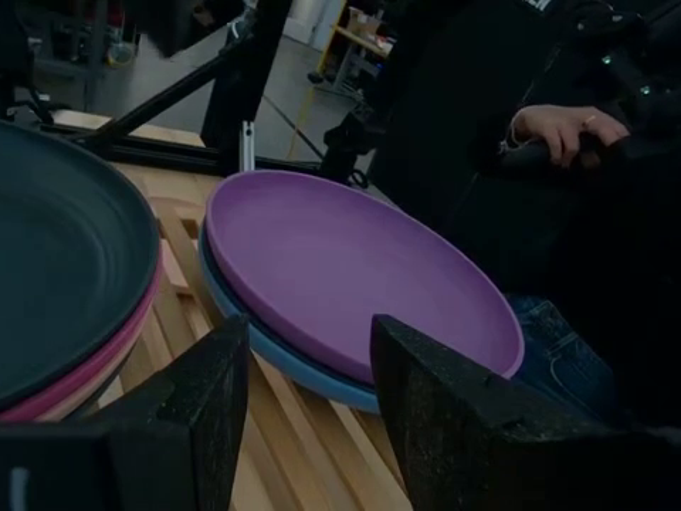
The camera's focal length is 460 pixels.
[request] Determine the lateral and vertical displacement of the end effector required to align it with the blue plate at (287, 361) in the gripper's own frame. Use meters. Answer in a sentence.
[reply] The in-plane displacement from the gripper axis to the blue plate at (287, 361) amounts to 0.005 m left and 0.050 m down.
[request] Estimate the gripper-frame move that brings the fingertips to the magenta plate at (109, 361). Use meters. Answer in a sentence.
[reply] The TCP reaches the magenta plate at (109, 361) after a tool-frame translation of 0.064 m left, 0.026 m down and 0.032 m forward.
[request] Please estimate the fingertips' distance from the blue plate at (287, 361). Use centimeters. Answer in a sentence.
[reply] The distance separating the blue plate at (287, 361) from the fingertips is 8.7 cm.
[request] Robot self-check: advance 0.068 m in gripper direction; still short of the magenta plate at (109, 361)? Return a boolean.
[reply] False
